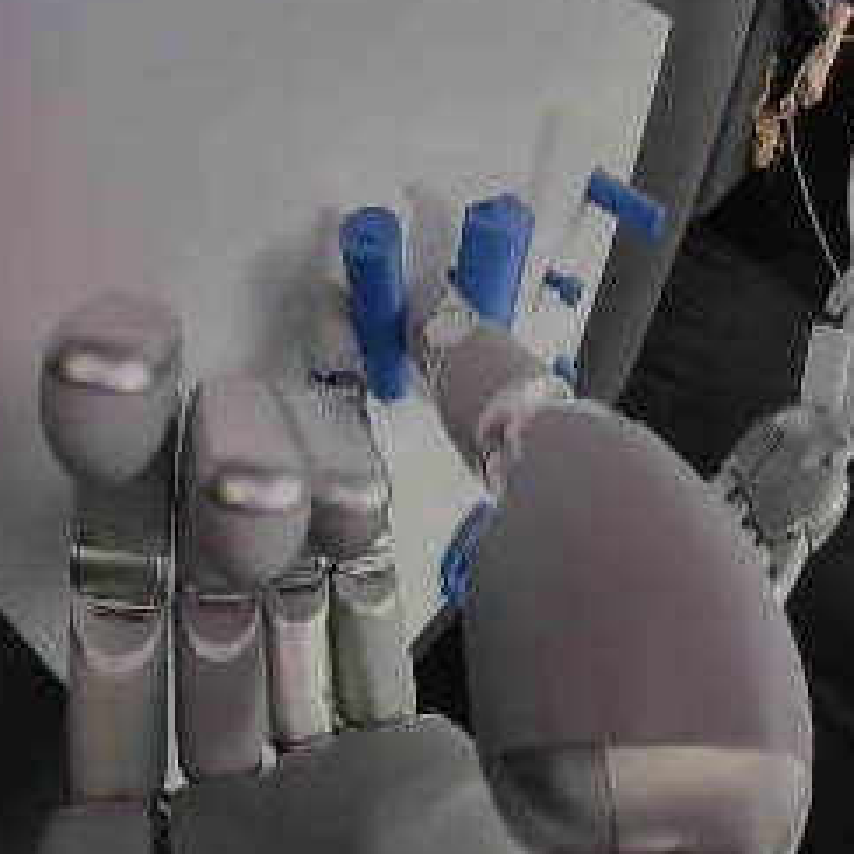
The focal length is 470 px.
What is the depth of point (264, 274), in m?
0.116
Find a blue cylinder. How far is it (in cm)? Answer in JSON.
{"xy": [495, 232], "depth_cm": 13.5}
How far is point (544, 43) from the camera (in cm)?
15.4
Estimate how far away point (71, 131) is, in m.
0.065
